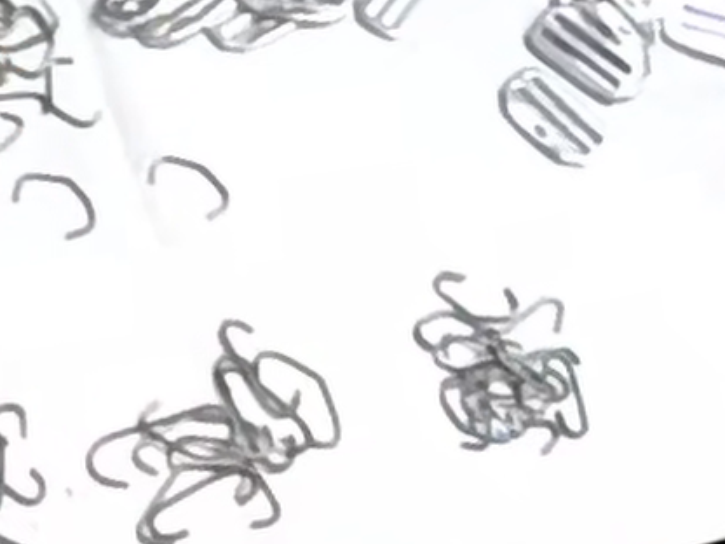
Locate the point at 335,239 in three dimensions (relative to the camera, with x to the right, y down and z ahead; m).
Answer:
(-0.011, -0.013, 0.524)

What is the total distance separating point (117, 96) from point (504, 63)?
0.158 metres

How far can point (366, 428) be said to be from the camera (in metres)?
0.491

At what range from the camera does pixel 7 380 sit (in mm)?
486

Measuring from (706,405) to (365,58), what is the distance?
19.0 centimetres

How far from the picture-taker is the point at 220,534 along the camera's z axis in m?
0.472

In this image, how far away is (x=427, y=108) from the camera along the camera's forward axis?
555mm

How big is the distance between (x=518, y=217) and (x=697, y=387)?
0.298 feet

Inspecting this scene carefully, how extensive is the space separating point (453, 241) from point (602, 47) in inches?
4.33

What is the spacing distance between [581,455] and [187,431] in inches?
5.46

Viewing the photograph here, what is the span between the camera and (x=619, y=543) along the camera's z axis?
1.587 feet

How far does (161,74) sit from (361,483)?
7.17 inches

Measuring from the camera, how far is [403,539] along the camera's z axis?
0.475 metres

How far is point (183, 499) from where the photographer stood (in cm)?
47.6

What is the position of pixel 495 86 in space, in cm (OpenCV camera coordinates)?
(5.4, -7.6, 56.0)

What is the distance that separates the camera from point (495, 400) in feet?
1.646

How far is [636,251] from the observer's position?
0.541 meters

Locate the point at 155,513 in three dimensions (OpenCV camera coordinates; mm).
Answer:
(-71, 82, 473)
